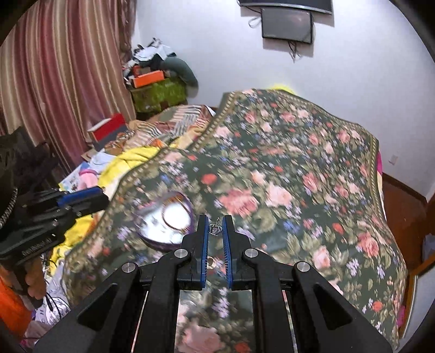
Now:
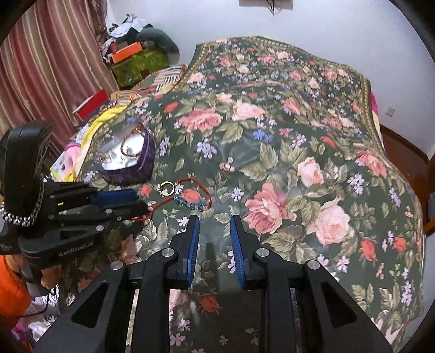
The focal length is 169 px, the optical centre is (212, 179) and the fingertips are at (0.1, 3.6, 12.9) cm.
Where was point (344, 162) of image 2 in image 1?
[347, 247]
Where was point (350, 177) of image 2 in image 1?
[349, 262]
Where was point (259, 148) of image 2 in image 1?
[287, 238]
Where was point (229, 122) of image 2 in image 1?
[264, 208]
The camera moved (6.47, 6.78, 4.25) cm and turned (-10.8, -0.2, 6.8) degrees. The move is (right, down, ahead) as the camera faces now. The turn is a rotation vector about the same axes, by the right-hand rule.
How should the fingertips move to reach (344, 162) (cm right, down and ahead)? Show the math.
In image 1: (347, 247)
Lens distortion: too large to triangulate
Estimated depth ≈ 15.9 cm
Right of the camera ≈ 16.3 cm
Down from the camera ≈ -2.1 cm
From the fingertips = (right, down, depth) - fingertips = (16.3, -2.1, 15.9) - (0.1, 3.6, 12.9) = (16.2, -5.7, 3.0) cm
Between the fingers? no
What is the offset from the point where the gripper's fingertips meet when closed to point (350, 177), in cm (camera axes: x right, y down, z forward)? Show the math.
In image 1: (349, 262)
Lens distortion: too large to triangulate
Estimated depth ≈ 14.0 cm
Right of the camera ≈ 15.5 cm
Down from the camera ≈ -0.2 cm
From the fingertips = (right, down, depth) - fingertips = (15.5, -0.2, 14.0) - (0.1, 3.6, 12.9) = (15.4, -3.8, 1.1) cm
Between the fingers? no
